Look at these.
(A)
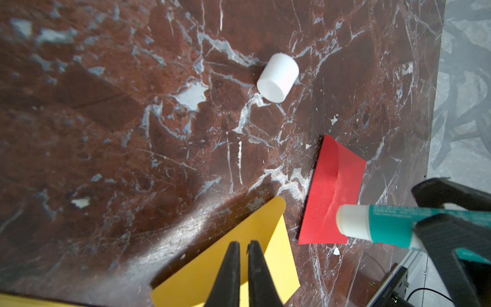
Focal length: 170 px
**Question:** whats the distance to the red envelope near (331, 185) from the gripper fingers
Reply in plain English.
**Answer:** 13.9 cm, roughly.

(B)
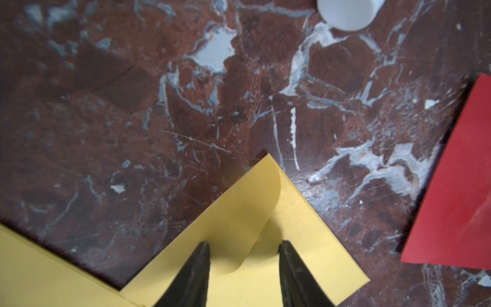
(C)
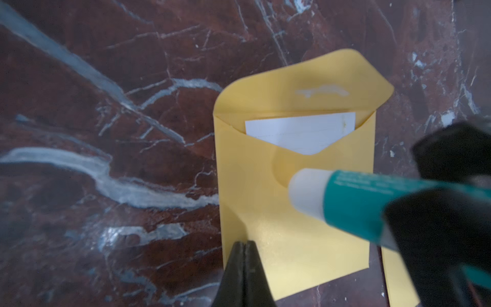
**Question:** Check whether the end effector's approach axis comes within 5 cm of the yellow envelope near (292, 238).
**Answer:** Yes.

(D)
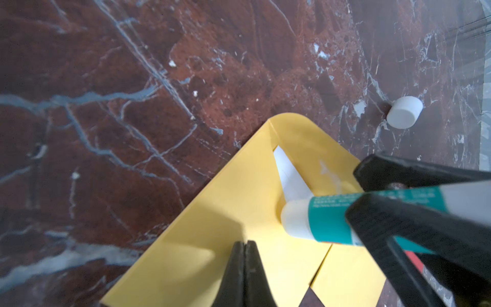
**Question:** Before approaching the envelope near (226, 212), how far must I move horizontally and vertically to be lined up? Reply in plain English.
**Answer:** Translate 1.0 cm left and 1.9 cm up.

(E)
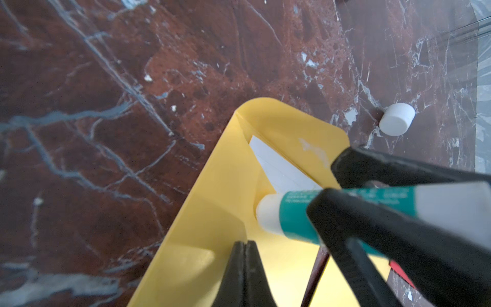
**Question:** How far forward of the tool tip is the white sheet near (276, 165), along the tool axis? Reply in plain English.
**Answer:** Close to 3.5 cm.

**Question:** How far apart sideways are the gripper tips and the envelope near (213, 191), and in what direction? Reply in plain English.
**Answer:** I'd say 1.7 cm left.

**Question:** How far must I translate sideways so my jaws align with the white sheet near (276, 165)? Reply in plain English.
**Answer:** 2.1 cm right to line up with the white sheet near (276, 165).

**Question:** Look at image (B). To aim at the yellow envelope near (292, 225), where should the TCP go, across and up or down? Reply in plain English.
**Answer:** Slide 2.7 cm right and 0.8 cm up.

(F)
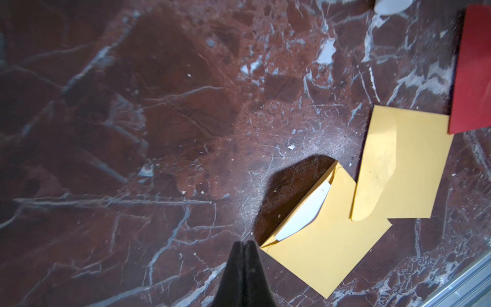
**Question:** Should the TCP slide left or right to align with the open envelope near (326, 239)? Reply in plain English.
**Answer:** Right, that's it.

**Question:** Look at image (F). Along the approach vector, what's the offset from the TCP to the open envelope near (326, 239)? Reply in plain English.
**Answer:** I'd say 6.2 cm.

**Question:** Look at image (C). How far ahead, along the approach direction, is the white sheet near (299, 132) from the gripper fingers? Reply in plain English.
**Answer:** Something like 3.5 cm.

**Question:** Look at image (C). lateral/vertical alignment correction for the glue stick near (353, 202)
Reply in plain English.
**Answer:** The move is 3.8 cm right and 4.7 cm up.

